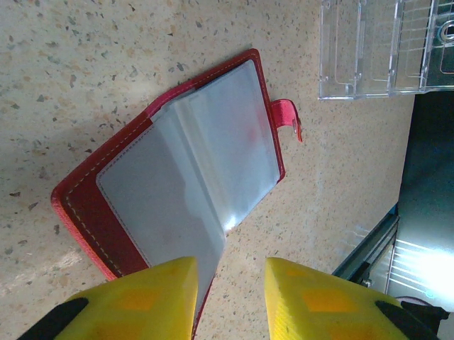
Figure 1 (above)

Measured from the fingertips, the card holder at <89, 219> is 50 millimetres away.
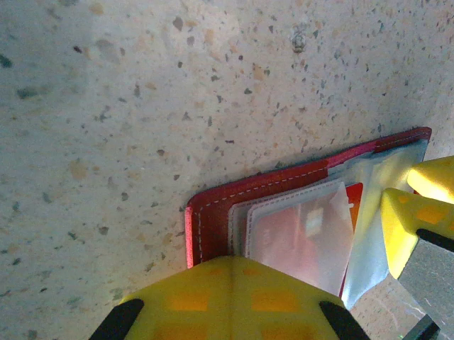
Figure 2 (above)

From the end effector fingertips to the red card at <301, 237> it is 29 millimetres.
